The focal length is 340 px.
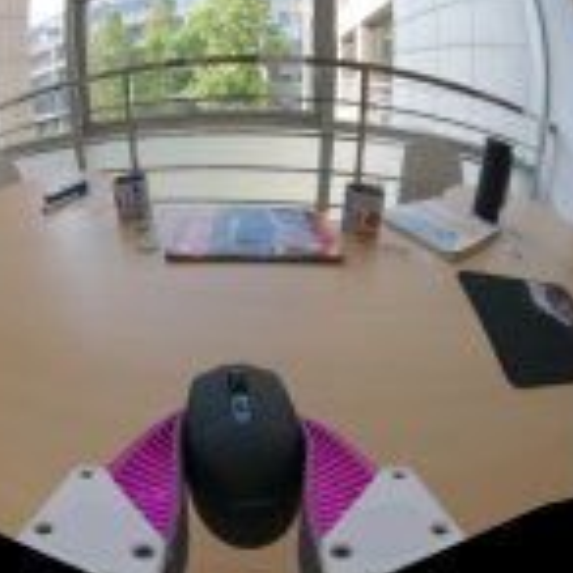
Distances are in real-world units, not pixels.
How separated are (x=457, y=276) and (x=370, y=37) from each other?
1954mm

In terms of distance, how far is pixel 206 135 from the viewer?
68.32 inches

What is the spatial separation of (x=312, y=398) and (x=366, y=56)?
2.143 metres

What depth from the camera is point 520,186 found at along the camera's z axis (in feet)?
6.264

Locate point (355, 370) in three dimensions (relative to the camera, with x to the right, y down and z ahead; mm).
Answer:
(73, 86, 346)

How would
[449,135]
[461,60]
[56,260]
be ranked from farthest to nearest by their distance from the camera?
[461,60] → [449,135] → [56,260]

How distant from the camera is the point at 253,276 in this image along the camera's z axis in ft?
1.579

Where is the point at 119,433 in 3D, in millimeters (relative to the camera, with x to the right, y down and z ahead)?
(-145, 132, 259)

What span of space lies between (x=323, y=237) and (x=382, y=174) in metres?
1.482

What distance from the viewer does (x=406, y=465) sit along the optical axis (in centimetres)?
25.6

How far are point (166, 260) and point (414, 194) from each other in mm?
1210

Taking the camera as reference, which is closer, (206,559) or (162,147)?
(206,559)

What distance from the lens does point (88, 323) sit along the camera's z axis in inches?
14.71

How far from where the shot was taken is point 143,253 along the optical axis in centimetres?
52.3

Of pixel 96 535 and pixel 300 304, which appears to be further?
pixel 300 304

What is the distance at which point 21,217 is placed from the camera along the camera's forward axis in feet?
2.173

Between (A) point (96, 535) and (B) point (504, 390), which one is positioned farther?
(B) point (504, 390)

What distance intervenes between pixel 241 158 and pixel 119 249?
4.792 feet

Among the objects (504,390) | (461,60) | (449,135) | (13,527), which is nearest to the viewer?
(13,527)

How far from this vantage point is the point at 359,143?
1.737 meters

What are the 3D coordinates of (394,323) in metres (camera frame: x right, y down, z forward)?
(0.136, 0.045, 0.413)

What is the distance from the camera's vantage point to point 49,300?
0.405m

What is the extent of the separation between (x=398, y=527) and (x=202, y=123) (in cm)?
198.6
